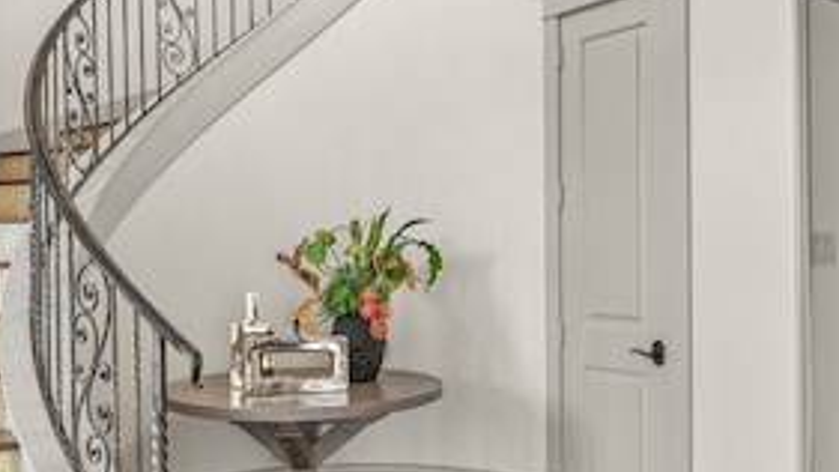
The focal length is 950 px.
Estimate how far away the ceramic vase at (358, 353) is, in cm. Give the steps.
Edge pixels: (354, 313), (354, 385)
True size ≈ 30.1 cm
Size in pixels = 385 - 313 = 72 px
Depth = focal length · true size / size in pixels = 950 · 30.1 / 72 = 397.2 cm
